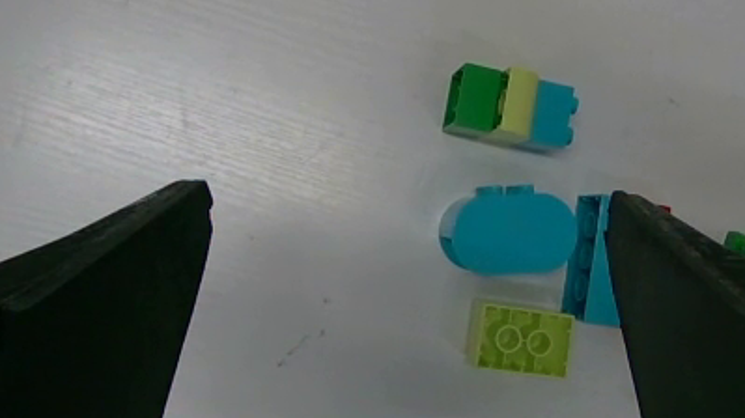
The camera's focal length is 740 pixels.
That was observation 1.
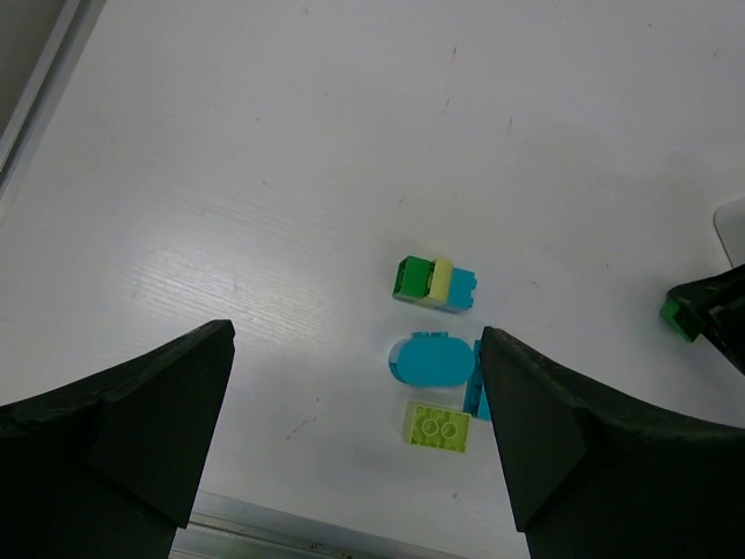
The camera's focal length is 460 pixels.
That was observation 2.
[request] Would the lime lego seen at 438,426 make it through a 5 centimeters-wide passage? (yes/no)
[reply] yes
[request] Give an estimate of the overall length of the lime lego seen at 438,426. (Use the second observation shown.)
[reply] 5.1 centimeters
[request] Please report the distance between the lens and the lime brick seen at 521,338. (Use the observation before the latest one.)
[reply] 35.9 centimeters
